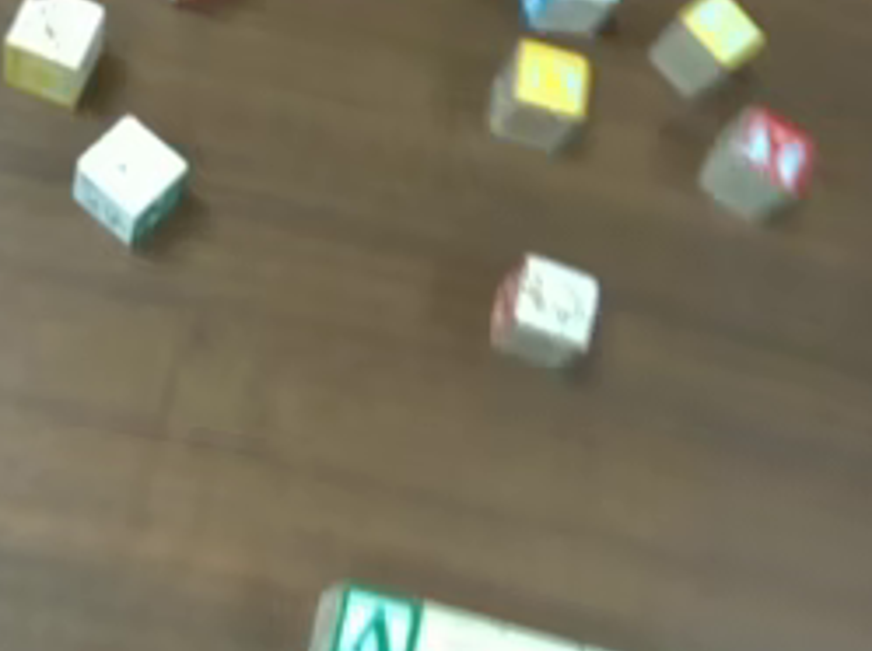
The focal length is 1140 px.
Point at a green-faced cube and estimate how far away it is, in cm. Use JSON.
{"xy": [131, 183], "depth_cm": 42.4}
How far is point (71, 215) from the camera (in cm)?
44.7
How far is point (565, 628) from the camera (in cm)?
43.3
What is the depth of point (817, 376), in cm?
49.2
